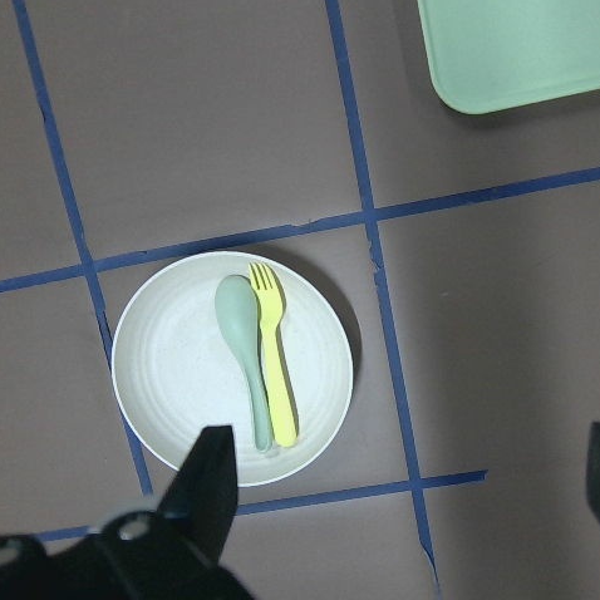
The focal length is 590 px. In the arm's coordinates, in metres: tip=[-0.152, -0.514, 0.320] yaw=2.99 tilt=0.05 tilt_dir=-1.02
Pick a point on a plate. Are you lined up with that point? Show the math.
Plate: pixel (177, 377)
Where the gripper would land: (403, 277)
Error right in the image ≈ -0.193 m
Error up in the image ≈ -0.085 m
Image right, in the arm's axes = (cos(yaw), sin(yaw)) = (cos(2.99), sin(2.99)) = (-0.989, 0.151)
Image up, in the arm's axes = (-sin(yaw), cos(yaw)) = (-0.151, -0.989)
Move = error right * image right + error up * image up = -0.193 * (-0.989, 0.151) + (-0.085) * (-0.151, -0.989) = (0.204, 0.055) m
Goal = tip + move = (-0.152, -0.514) + (0.204, 0.055) = (0.052, -0.459) m
Distance to move = sqrt(0.204^2 + 0.055^2) = 0.211 m
Lined up (within 0.02 m)? 0.211 >= 0.02, so no
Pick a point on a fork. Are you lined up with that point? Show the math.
Fork: pixel (261, 276)
Where the gripper would land: (403, 277)
Error right in the image ≈ -0.113 m
Error up in the image ≈ 0.003 m
Image right, in the arm's axes = (cos(yaw), sin(yaw)) = (cos(2.99), sin(2.99)) = (-0.989, 0.151)
Image up, in the arm's axes = (-sin(yaw), cos(yaw)) = (-0.151, -0.989)
Move = error right * image right + error up * image up = -0.113 * (-0.989, 0.151) + 0.003 * (-0.151, -0.989) = (0.111, -0.020) m
Goal = tip + move = (-0.152, -0.514) + (0.111, -0.020) = (-0.041, -0.534) m
Distance to move = sqrt(0.111^2 + (-0.020)^2) = 0.113 m
Lined up (within 0.02 m)? 0.113 >= 0.02, so no
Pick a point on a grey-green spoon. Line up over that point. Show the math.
Grey-green spoon: pixel (236, 301)
Where the gripper would land: (403, 277)
Error right in the image ≈ -0.133 m
Error up in the image ≈ -0.016 m
Image right, in the arm's axes = (cos(yaw), sin(yaw)) = (cos(2.99), sin(2.99)) = (-0.989, 0.151)
Image up, in the arm's axes = (-sin(yaw), cos(yaw)) = (-0.151, -0.989)
Move = error right * image right + error up * image up = -0.133 * (-0.989, 0.151) + (-0.016) * (-0.151, -0.989) = (0.134, -0.004) m
Goal = tip + move = (-0.152, -0.514) + (0.134, -0.004) = (-0.018, -0.518) m
Distance to move = sqrt(0.134^2 + (-0.004)^2) = 0.134 m
Lined up to begin with (within 0.02 m)? 0.134 >= 0.02, so no
